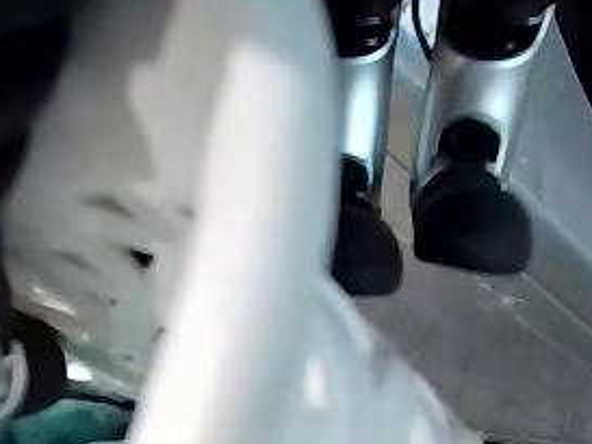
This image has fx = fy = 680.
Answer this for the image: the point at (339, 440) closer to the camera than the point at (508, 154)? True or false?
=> true
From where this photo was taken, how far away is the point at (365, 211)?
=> Depth: 12.8 cm.
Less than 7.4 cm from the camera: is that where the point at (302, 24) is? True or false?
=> true
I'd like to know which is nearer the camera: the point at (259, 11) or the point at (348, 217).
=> Going with the point at (259, 11).
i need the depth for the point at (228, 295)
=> 5.2 cm from the camera.
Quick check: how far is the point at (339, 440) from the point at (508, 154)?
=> Estimated: 8.0 cm.
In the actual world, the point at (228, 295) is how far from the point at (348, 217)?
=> Straight line: 7.5 cm.
